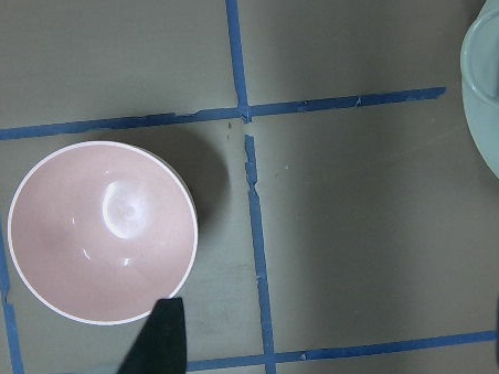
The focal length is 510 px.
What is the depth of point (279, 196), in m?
0.47
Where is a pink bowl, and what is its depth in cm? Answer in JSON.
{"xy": [102, 223], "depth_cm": 46.2}
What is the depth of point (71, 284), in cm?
43.8
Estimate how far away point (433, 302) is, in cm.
48.5
